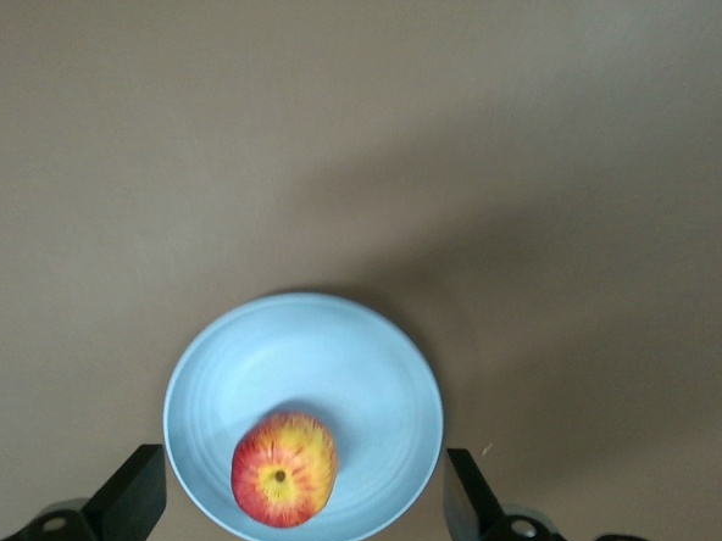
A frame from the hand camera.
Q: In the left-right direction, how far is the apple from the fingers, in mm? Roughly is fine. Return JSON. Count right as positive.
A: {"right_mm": -23}
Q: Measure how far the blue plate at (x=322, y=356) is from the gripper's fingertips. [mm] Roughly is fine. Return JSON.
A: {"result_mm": 183}
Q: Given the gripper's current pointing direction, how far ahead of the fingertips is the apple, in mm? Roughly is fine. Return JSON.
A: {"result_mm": 136}
